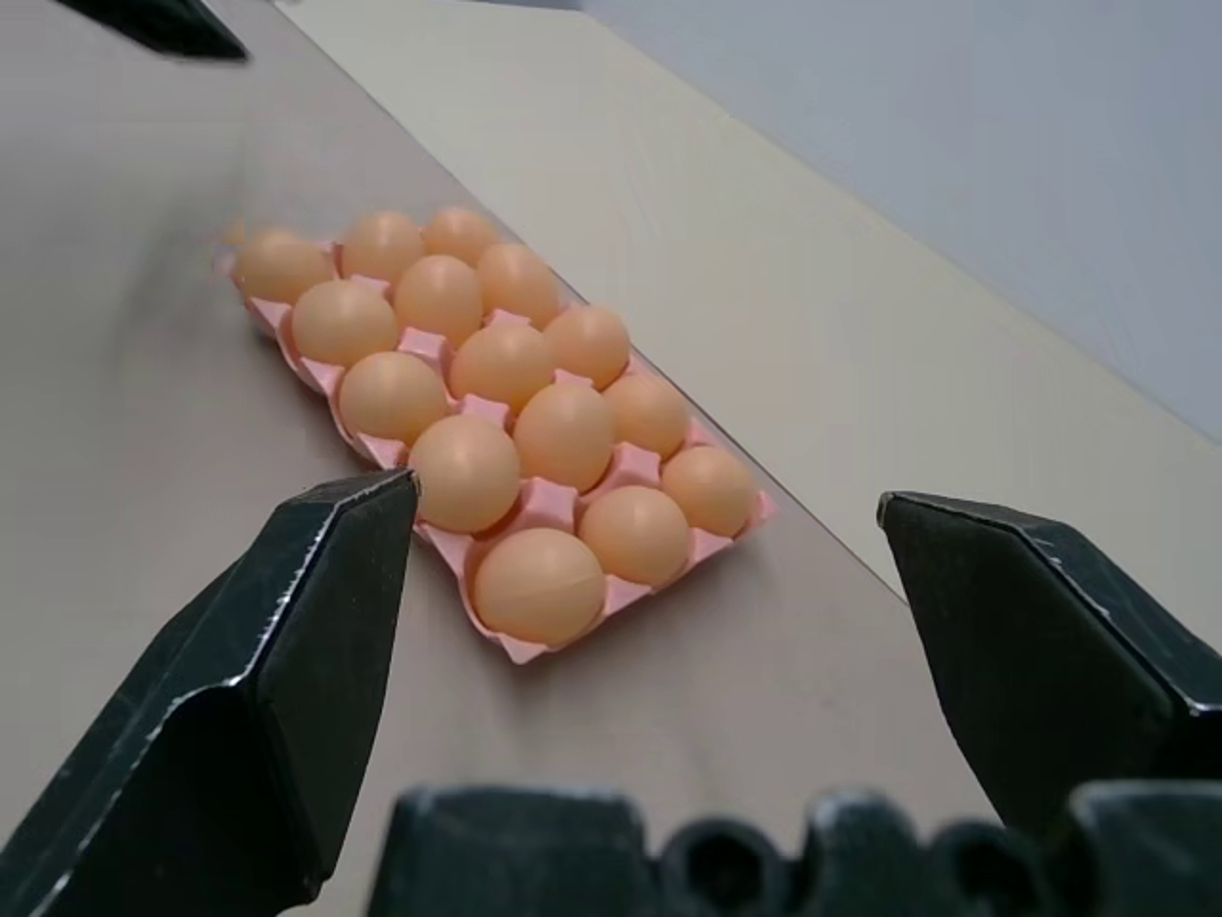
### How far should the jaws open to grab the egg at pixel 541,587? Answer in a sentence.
The true width of the egg at pixel 541,587 is 4.2 centimeters.

